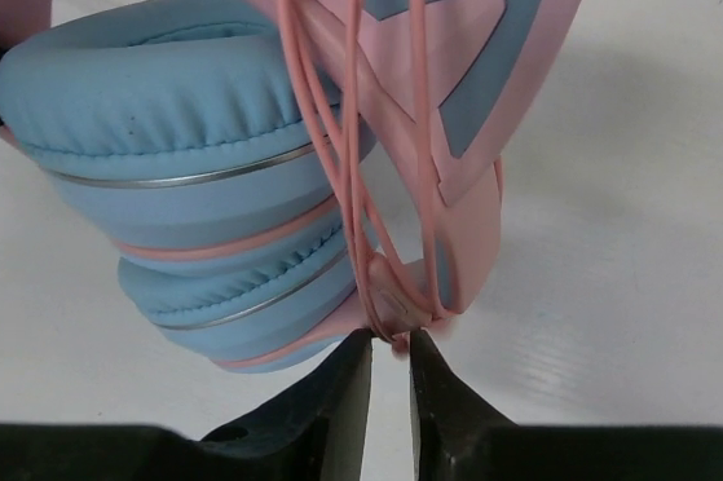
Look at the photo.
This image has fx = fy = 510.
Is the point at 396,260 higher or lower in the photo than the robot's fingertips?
Higher.
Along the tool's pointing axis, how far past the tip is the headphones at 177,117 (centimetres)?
0.9 centimetres.
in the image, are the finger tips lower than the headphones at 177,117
Yes.
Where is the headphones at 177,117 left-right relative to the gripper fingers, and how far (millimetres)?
Left 41 millimetres.
